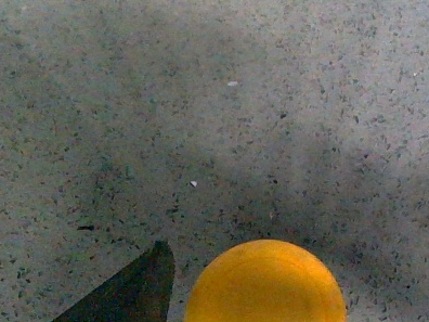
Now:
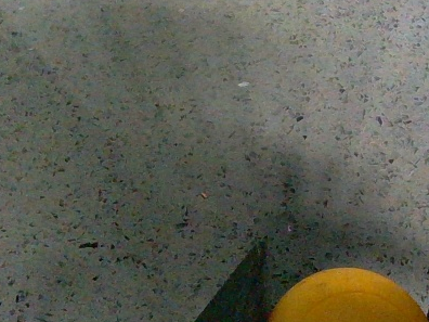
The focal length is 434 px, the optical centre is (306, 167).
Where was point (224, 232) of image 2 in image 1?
[211, 217]
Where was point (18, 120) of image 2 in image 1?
[21, 112]
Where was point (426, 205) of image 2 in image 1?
[396, 196]
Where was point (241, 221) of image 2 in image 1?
[227, 208]
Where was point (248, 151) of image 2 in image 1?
[235, 144]
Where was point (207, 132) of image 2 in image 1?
[197, 127]
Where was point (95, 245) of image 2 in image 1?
[92, 228]
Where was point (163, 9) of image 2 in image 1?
[158, 12]
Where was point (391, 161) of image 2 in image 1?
[366, 156]
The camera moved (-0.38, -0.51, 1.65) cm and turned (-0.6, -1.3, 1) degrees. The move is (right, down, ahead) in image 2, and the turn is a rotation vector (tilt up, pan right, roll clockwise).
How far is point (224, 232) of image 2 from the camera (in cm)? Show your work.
In image 1: (211, 217)
Lens distortion: small
Without the rotation = (211, 217) rotated by (0.6, 1.3, -1) degrees = (222, 214)
Parallax in y = 214 - 232 = -18 px
Pixels from centre = 214 - 167 = 47 px
Depth = (focal length · move down - pixels from centre · move ahead) / parallax = (434 · (-0.51) - 47 · 1.65) / (-18) = (-221.34 - 77.55) / (-18) = -298.89 / (-18) = 16.6 cm
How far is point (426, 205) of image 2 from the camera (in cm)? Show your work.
In image 1: (396, 196)
Lens distortion: small
Without the rotation = (396, 196) rotated by (0.6, 1.3, -1) degrees = (407, 190)
Parallax in x = 407 - 426 = -19 px
Pixels from centre = 407 - 306 = 101 px
Depth = (focal length · move right - pixels from centre · move ahead) / parallax = (434 · (-0.38) - 101 · 1.65) / (-19) = (-164.92 - 166.65) / (-19) = -331.57 / (-19) = 17.5 cm
